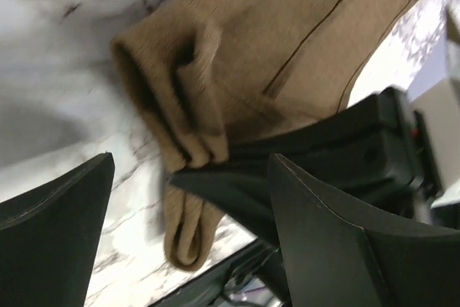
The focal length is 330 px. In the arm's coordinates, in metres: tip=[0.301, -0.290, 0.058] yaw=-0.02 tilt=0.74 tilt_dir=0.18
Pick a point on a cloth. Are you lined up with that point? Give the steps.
Cloth: at (257, 54)
Spot straight below the gripper: (160, 136)
Gap right in the image ~ 0.082 m
Gap up in the image ~ 0.009 m
Image right, in the arm's axes = (cos(yaw), sin(yaw)) = (cos(-0.02), sin(-0.02)) = (1.000, -0.020)
Image up, in the arm's axes = (-sin(yaw), cos(yaw)) = (0.020, 1.000)
Move = gap right * image right + gap up * image up = 0.082 * (1.000, -0.020) + 0.009 * (0.020, 1.000) = (0.082, 0.007) m
Goal = tip + move = (0.301, -0.290) + (0.082, 0.007) = (0.383, -0.283) m
Length of the move = sqrt(0.082**2 + 0.007**2) = 0.082 m
Lined up (within 0.02 m)? 0.082 >= 0.02, so no
